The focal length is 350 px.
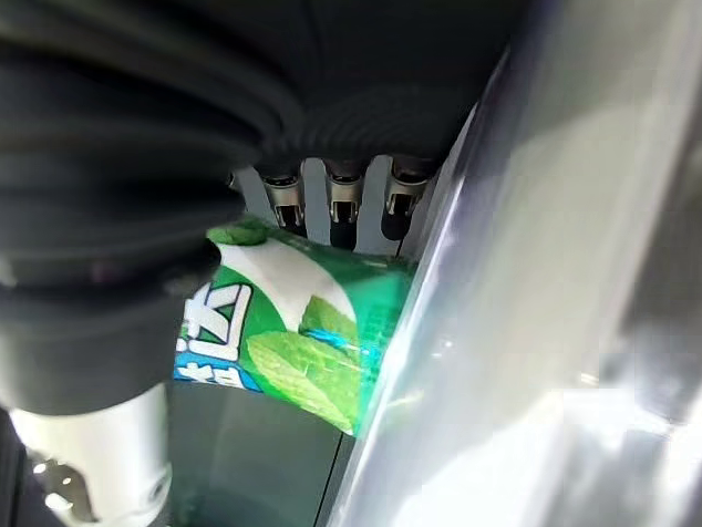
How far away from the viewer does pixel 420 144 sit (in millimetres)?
83

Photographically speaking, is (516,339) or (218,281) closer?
(516,339)

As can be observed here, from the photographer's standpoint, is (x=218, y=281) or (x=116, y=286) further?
(x=218, y=281)

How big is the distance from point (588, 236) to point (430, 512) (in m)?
0.078

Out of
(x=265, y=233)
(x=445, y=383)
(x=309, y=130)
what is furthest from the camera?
(x=265, y=233)

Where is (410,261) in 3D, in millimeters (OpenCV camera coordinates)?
(22, 0, 130)

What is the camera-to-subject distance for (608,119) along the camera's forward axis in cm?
7.7

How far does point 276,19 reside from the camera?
0.049m

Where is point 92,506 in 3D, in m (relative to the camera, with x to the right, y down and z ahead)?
(-0.051, 0.048, 0.064)

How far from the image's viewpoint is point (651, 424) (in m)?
0.063

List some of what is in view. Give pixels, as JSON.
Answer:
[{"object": "can", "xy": [308, 332]}]

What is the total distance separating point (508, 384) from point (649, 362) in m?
0.026

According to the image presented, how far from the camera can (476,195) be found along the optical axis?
10.4cm

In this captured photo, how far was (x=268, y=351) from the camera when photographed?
0.392 feet

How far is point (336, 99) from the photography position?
66 mm

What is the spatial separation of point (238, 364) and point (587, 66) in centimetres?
13.0

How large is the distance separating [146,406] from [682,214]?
4.17 inches

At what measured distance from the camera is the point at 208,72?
0.048 m
